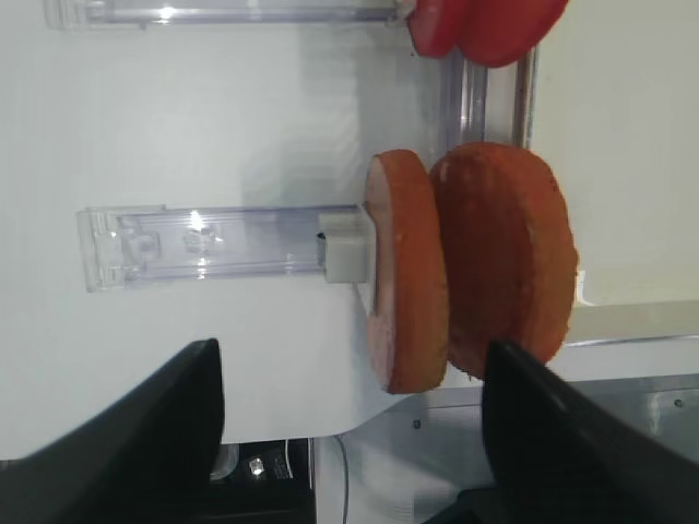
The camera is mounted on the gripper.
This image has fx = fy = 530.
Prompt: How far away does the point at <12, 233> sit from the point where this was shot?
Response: Close to 24.5 cm.

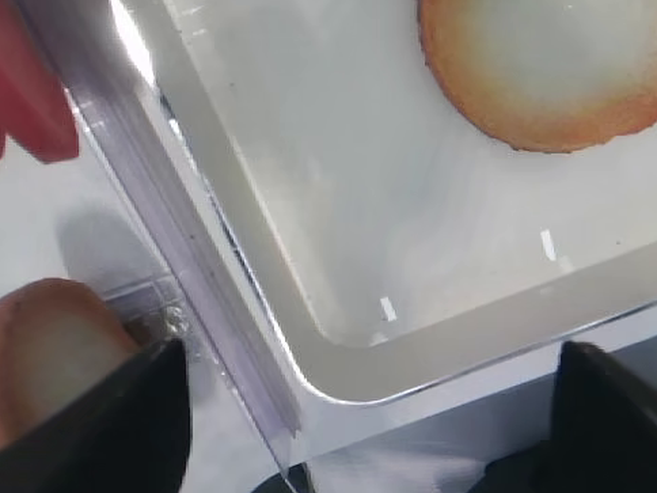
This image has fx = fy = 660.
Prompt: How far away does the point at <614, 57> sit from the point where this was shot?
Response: Close to 21.0 cm.

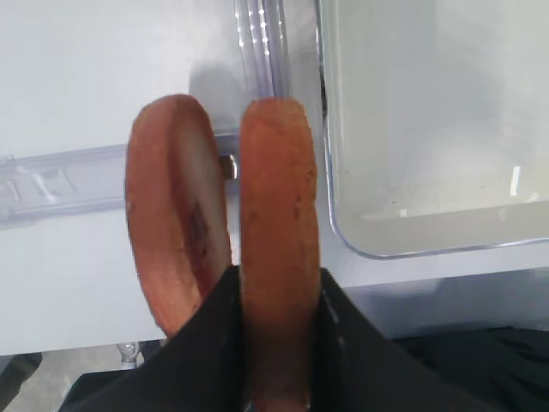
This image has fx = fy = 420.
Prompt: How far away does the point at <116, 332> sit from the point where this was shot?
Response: Close to 26.9 cm.

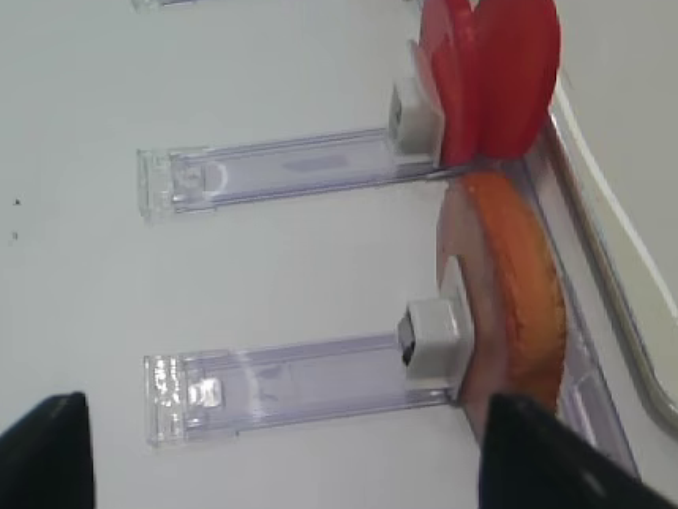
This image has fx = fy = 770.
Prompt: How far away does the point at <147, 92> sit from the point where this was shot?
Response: Close to 41.0 cm.

